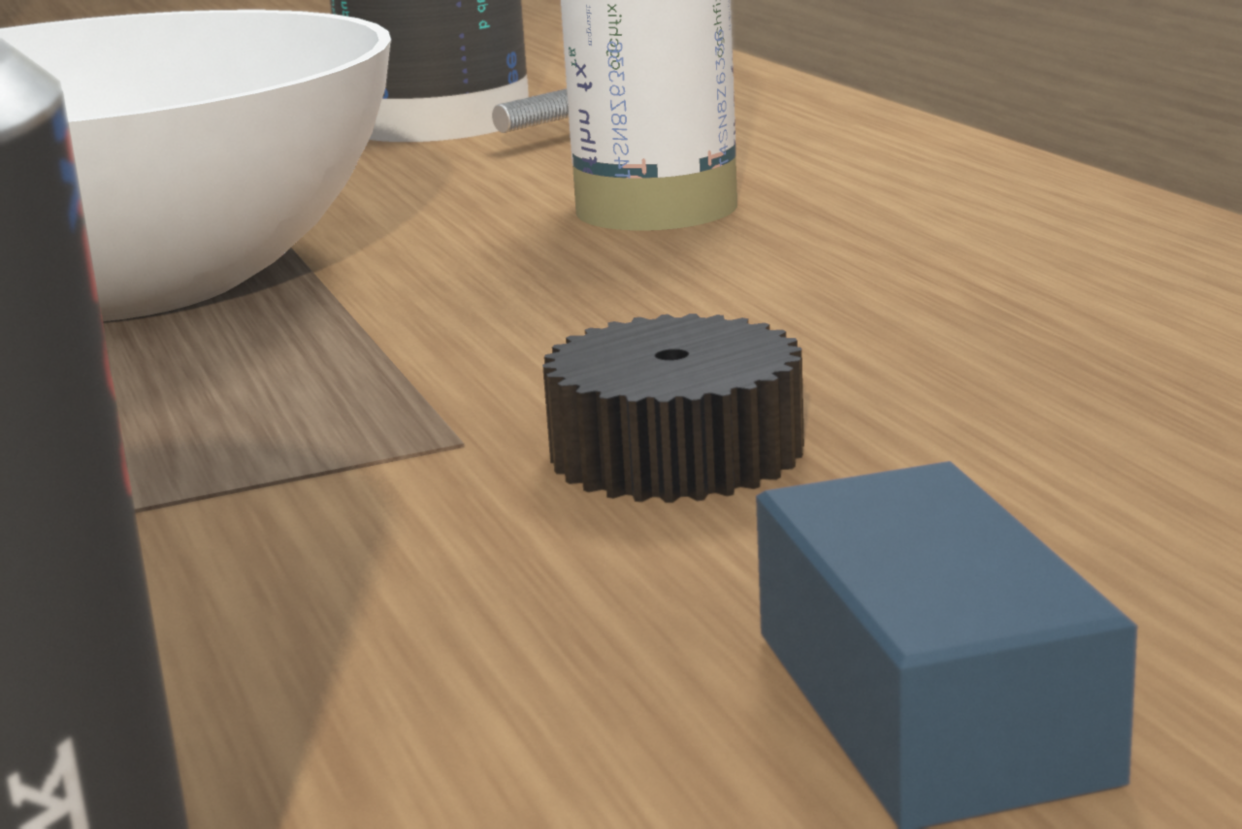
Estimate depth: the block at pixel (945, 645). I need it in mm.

229 mm

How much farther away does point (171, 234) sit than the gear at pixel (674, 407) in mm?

93 mm

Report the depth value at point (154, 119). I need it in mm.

404 mm

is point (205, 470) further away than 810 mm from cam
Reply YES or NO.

NO

